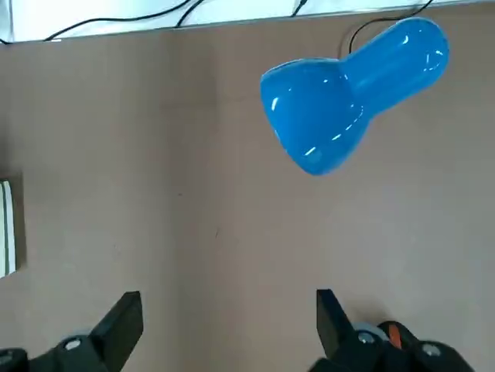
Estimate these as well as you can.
How far in front of the end effector tip, along its axis, is the blue lamp?
(A) 0.182 m
(B) 0.090 m
(B)

Is the target, the blue lamp, left or right of where the fingers are?
(A) right
(B) left
(A)

quick one: wrist camera frame, up or down for the fingers to point at the blue lamp
(A) up
(B) down
(A)

